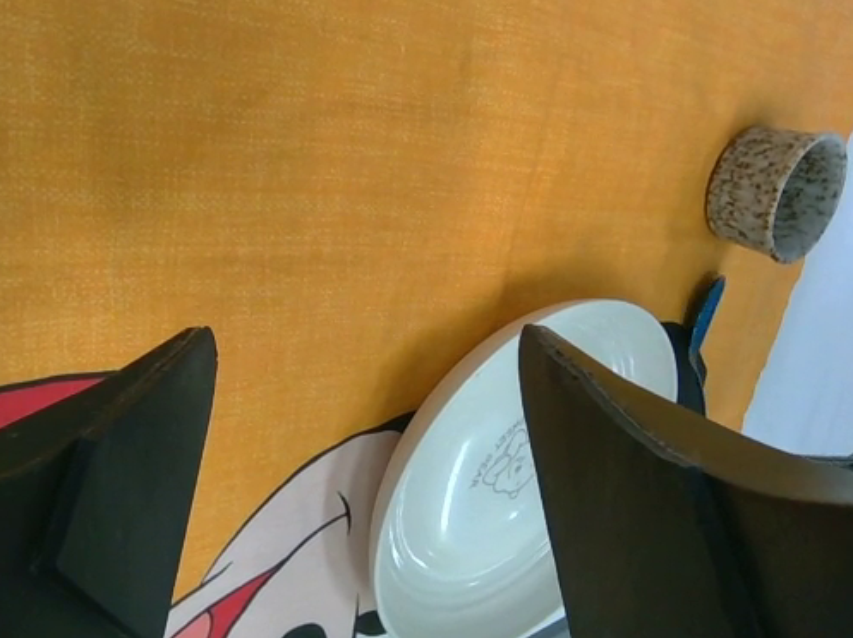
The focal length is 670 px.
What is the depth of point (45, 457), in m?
0.08
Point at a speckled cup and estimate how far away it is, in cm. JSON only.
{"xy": [776, 192], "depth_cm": 33.6}
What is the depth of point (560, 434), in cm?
11.7
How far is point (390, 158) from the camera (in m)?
0.25
